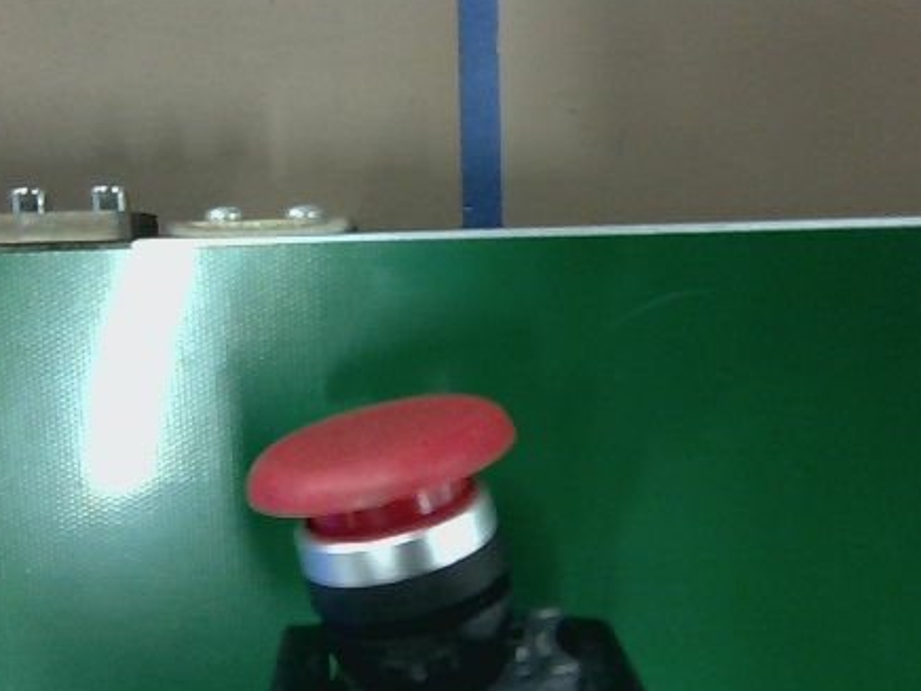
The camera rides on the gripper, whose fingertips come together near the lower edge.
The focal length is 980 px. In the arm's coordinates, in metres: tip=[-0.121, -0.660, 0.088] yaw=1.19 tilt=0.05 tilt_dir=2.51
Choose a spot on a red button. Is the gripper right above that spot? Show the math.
Red button: pixel (400, 451)
Where the gripper would land: (459, 680)
Gap right in the picture ≈ -0.009 m
Gap up in the picture ≈ 0.039 m
Picture right, in the arm's axes = (cos(yaw), sin(yaw)) = (cos(1.19), sin(1.19)) = (0.372, 0.928)
Picture up, in the arm's axes = (-sin(yaw), cos(yaw)) = (-0.928, 0.372)
Move = gap right × picture right + gap up × picture up = -0.009 × (0.372, 0.928) + 0.039 × (-0.928, 0.372) = (-0.040, 0.006) m
New position = tip + move = (-0.121, -0.660) + (-0.040, 0.006) = (-0.161, -0.654) m
Distance to move = √((-0.040)² + 0.006²) = 0.040 m
Lined up (within 0.02 m)? 0.040 ≥ 0.02, so no
